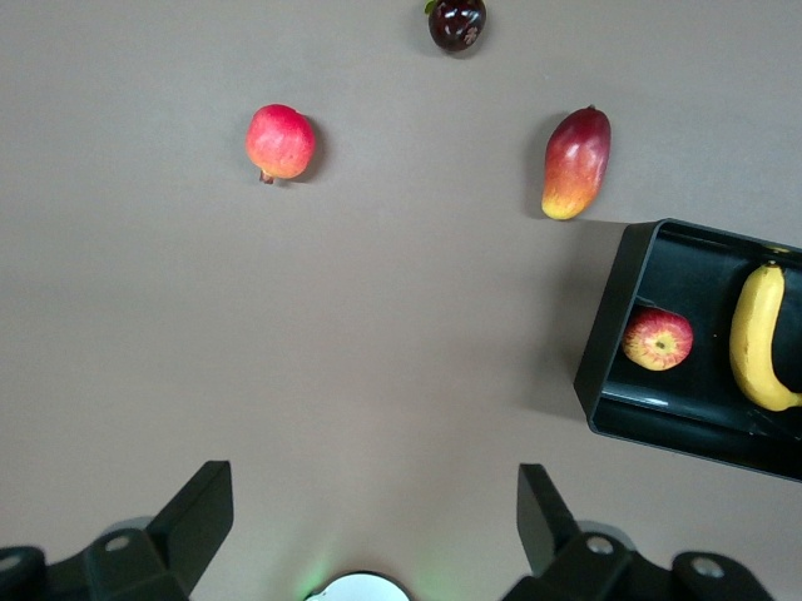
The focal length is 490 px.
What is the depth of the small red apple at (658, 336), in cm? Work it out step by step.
True size ≈ 6.8 cm
Opposite edges: (649, 368), (666, 310)
Apparent size = √((666 − 649)² + (368 − 310)²) = 60 px
Distance = focal length × true size ÷ apparent size = 490 × 6.8 ÷ 60 = 55.5 cm
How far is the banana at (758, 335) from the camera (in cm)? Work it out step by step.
True size ≈ 16.9 cm
Opposite edges: (750, 275), (770, 410)
Apparent size = √((770 − 750)² + (410 − 275)²) = 136 px
Distance = focal length × true size ÷ apparent size = 490 × 16.9 ÷ 136 = 60.9 cm
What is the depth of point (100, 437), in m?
0.697
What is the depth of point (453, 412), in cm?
65.2
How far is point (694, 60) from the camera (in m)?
0.539
